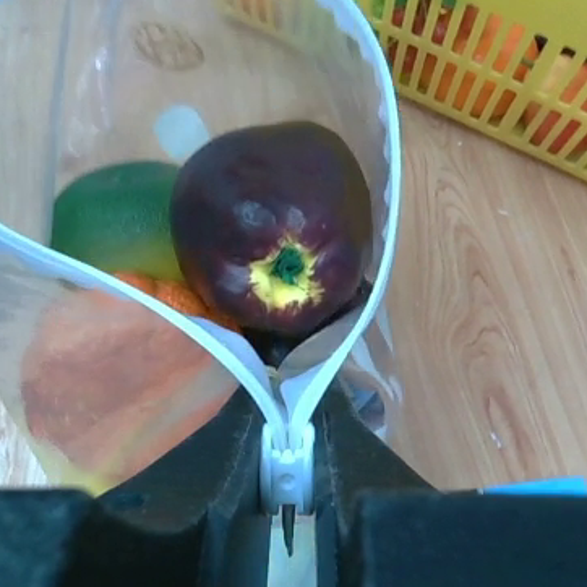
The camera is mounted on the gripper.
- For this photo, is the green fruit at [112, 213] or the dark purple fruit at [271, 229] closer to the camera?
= dark purple fruit
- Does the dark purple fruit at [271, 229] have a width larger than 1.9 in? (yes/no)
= Yes
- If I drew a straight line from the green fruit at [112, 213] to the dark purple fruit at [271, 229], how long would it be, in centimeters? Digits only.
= 8.0
